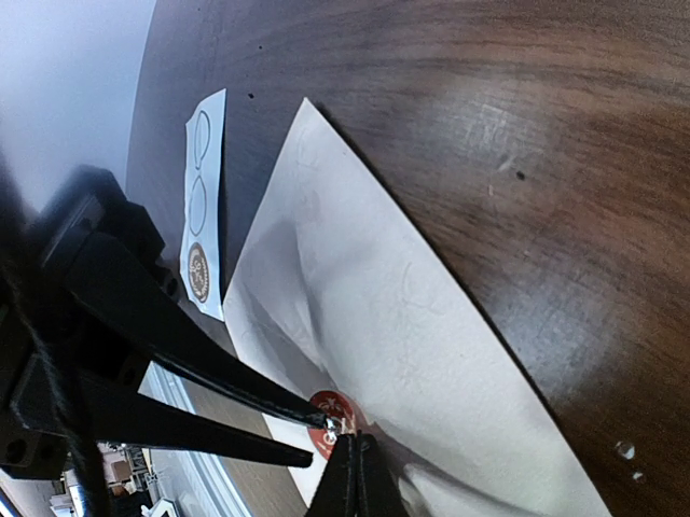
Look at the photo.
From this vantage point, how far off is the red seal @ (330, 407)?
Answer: Somewhere near 10.1cm.
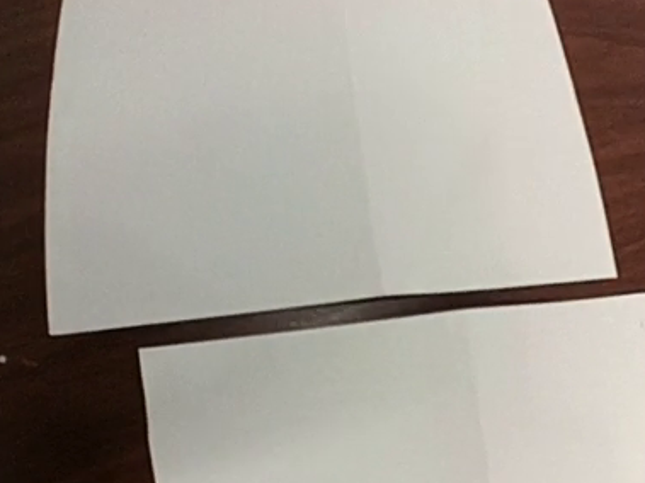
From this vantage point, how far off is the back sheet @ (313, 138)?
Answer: Somewhere near 19.6cm.
